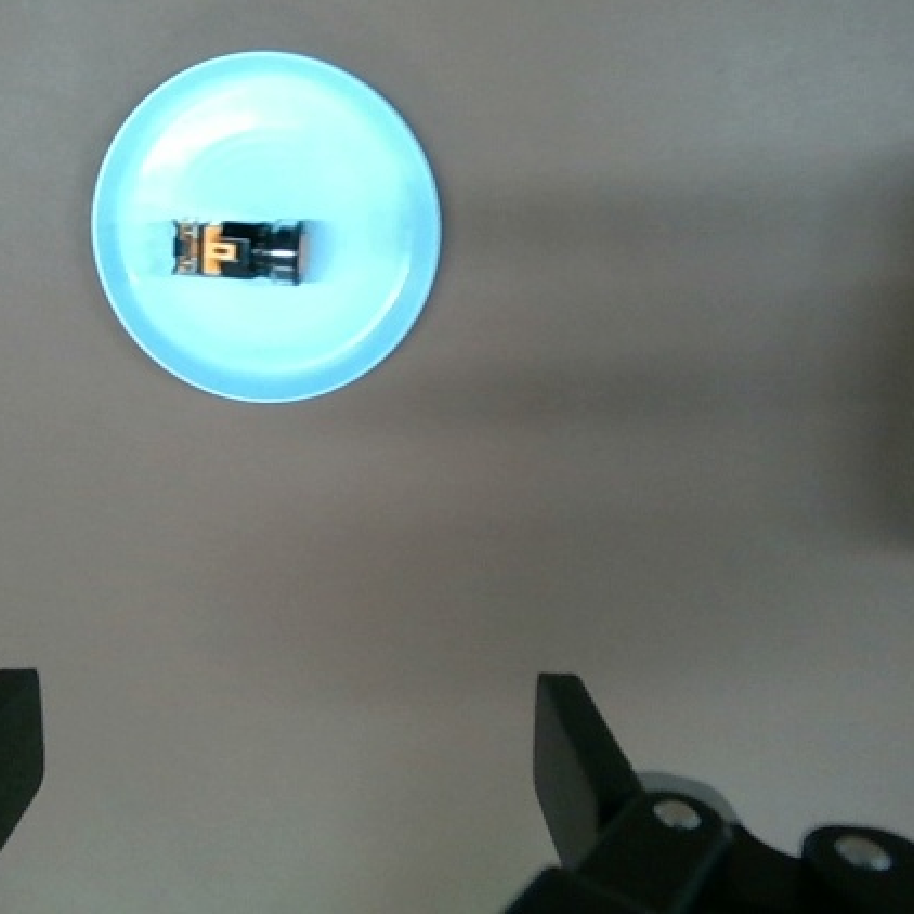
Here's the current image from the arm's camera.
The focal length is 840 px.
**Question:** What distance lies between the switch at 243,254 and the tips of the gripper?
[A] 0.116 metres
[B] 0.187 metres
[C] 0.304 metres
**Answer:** [C]

